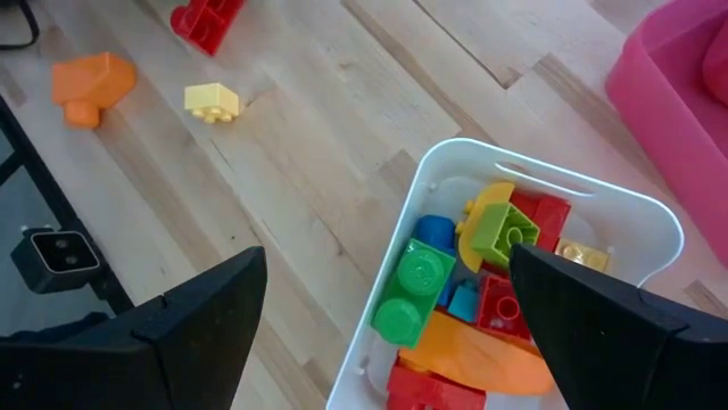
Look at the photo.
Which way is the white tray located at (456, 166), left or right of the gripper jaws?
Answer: right
